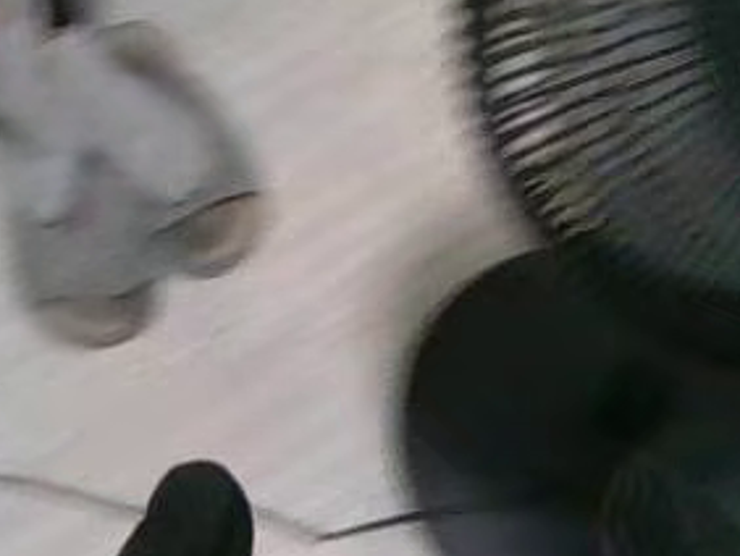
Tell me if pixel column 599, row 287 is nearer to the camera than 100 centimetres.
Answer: yes
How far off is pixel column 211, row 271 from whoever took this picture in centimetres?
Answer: 88.0 centimetres
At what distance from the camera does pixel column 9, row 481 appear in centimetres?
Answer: 79.2 centimetres
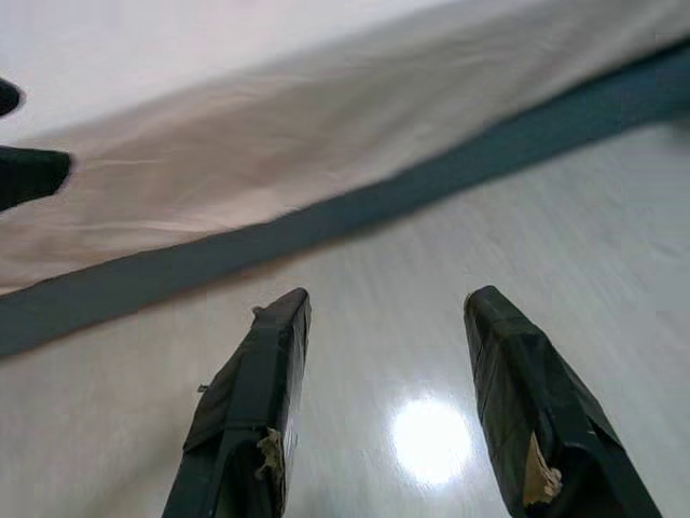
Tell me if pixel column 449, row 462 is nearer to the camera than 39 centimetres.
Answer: no
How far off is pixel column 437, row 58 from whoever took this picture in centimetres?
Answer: 52.5 centimetres
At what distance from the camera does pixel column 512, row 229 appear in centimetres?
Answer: 85.3 centimetres
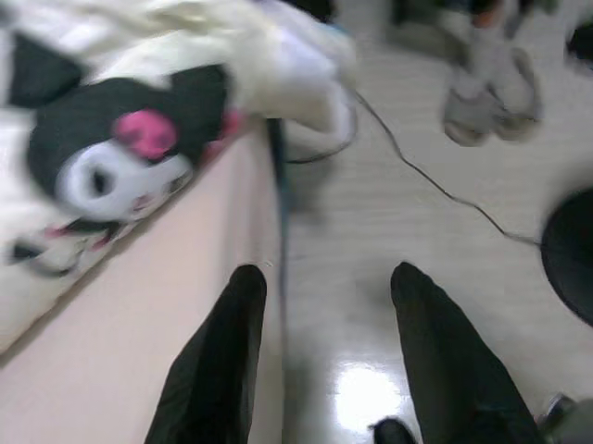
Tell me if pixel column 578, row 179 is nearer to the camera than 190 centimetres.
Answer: yes
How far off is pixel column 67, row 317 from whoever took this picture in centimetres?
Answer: 33.7 centimetres
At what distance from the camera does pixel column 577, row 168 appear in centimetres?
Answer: 83.7 centimetres
